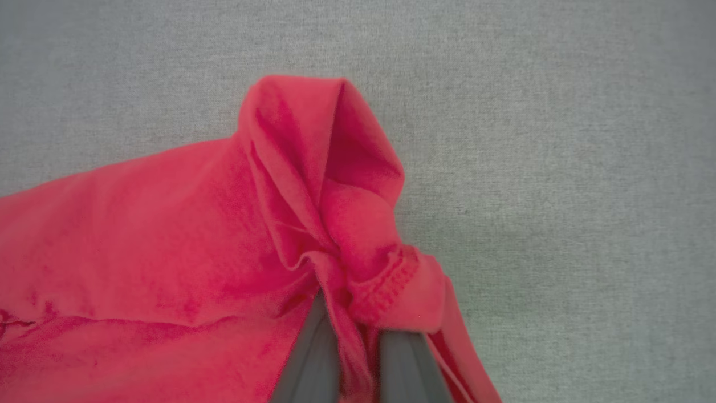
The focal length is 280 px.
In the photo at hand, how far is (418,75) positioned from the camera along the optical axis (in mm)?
173

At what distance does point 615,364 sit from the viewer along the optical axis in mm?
145

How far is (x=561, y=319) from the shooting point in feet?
0.490

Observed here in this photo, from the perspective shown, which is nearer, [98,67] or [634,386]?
[634,386]

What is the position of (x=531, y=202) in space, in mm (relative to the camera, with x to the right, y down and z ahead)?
(96, 1, 156)

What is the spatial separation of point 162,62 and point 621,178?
297mm

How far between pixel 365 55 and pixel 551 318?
7.32 inches

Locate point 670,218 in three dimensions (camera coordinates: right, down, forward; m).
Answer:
(0.176, 0.010, 0.152)

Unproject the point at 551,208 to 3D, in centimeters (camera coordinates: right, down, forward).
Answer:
(10.7, 0.4, 15.5)

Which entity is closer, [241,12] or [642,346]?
[642,346]

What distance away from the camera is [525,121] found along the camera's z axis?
0.539 feet

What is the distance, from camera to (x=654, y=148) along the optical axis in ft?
0.516

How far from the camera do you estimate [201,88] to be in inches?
7.10

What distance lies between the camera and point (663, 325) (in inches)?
5.75

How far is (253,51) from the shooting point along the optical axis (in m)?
0.184

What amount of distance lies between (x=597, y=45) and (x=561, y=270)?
0.144 meters

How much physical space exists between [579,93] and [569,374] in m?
0.159

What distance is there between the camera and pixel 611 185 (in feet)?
0.510

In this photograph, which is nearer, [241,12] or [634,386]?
[634,386]

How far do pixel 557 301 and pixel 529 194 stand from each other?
5.9cm

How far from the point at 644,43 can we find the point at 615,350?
7.46 inches
